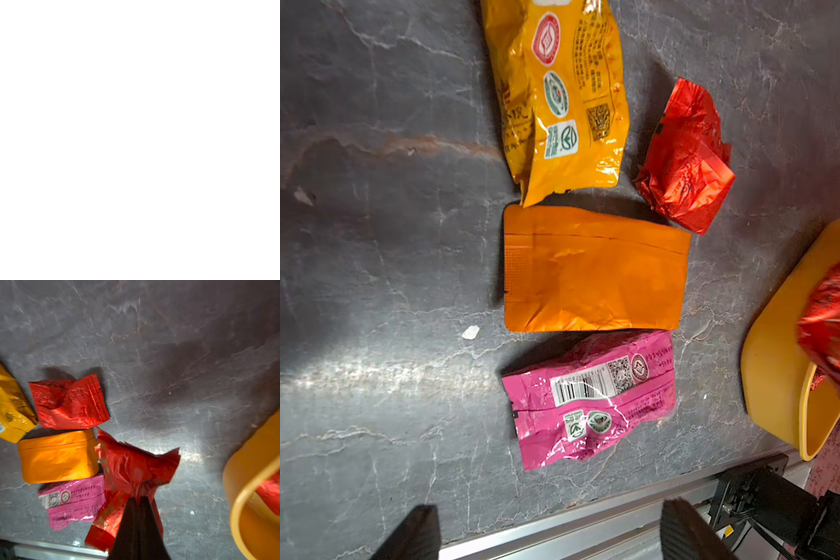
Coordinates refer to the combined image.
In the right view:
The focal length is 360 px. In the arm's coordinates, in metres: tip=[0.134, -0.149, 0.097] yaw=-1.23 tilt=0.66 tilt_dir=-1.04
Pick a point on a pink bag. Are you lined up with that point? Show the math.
Pink bag: at (590, 398)
Spot straight below the gripper: (431, 377)
Gap right in the image ≈ 0.075 m
Gap up in the image ≈ -0.025 m
Image right, in the arm's axes = (cos(yaw), sin(yaw)) = (cos(-1.23), sin(-1.23)) = (0.334, -0.942)
Image up, in the arm's axes = (-sin(yaw), cos(yaw)) = (0.942, 0.334)
Move = gap right × image right + gap up × image up = 0.075 × (0.334, -0.942) + (-0.025) × (0.942, 0.334) = (0.001, -0.079) m
New position = tip + move = (0.134, -0.149) + (0.001, -0.079) = (0.135, -0.228) m
Distance to move = √(0.001² + (-0.079)²) = 0.079 m
Lined up (within 0.02 m)? 0.079 ≥ 0.02, so no
